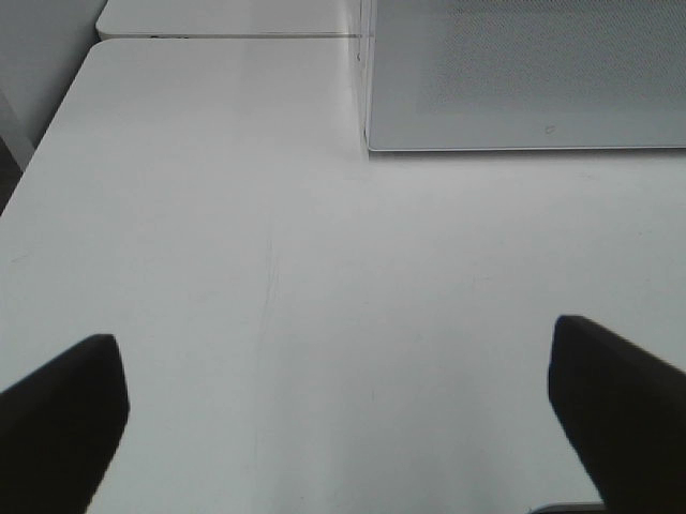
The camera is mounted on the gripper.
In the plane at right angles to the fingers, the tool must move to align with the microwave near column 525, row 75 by 6.8 in right and 1.4 in up.
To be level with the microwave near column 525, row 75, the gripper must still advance 15.6 in.
